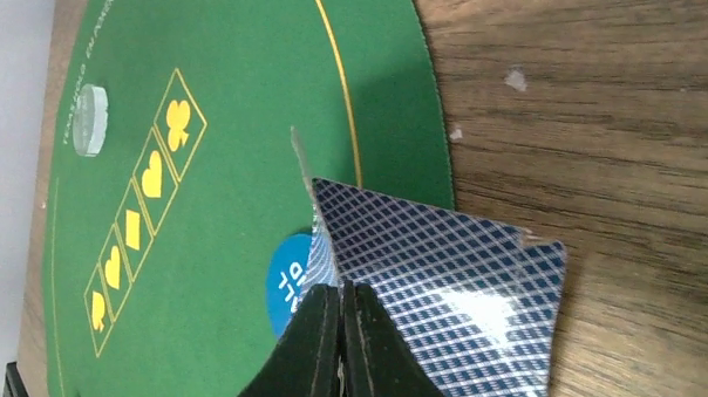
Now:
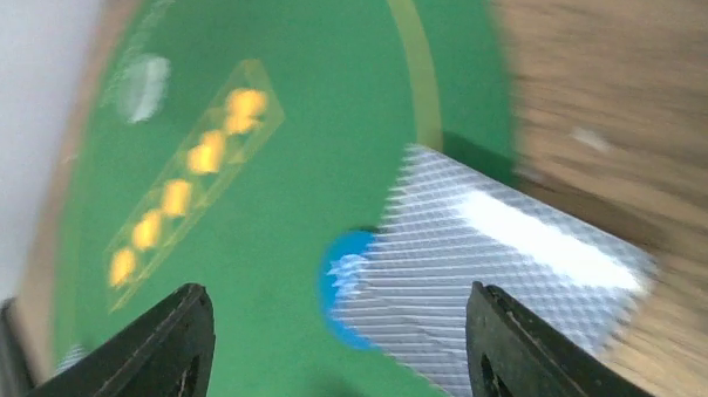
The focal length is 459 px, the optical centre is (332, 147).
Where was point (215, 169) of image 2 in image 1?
[159, 192]
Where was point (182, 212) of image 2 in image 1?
[140, 243]
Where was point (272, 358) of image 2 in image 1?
[238, 390]
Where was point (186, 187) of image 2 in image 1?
[139, 217]
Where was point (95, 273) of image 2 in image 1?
[76, 321]
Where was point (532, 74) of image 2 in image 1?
[445, 19]
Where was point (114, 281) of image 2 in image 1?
[96, 324]
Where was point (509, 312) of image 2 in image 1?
on the gripper
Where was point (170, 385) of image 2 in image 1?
on the gripper
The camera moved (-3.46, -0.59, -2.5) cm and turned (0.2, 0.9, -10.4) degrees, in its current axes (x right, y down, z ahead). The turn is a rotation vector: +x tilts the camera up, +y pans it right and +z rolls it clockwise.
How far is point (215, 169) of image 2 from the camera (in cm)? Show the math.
In image 1: (159, 192)
Lens distortion: small
Corrected for the turn = (159, 192) rotated by (-0.2, -0.9, 10.4) degrees = (145, 161)
Disparity in x = 145 - 215 = -70 px
Pixels from centre = 145 - 332 = -187 px
Depth = (focal length * move right - pixels from centre * move ahead) / disparity = (459 * (-3.46) - (-187) * (-2.5)) / (-70) = (-1588.14 - 467.5) / (-70) = -2055.64 / (-70) = 29.4 cm
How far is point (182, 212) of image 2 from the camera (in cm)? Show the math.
In image 1: (140, 243)
Lens distortion: small
Corrected for the turn = (140, 243) rotated by (-0.2, -0.9, 10.4) degrees = (117, 208)
Disparity in x = 117 - 182 = -65 px
Pixels from centre = 117 - 332 = -215 px
Depth = (focal length * move right - pixels from centre * move ahead) / disparity = (459 * (-3.46) - (-215) * (-2.5)) / (-65) = (-1588.14 - 537.5) / (-65) = -2125.64 / (-65) = 32.7 cm
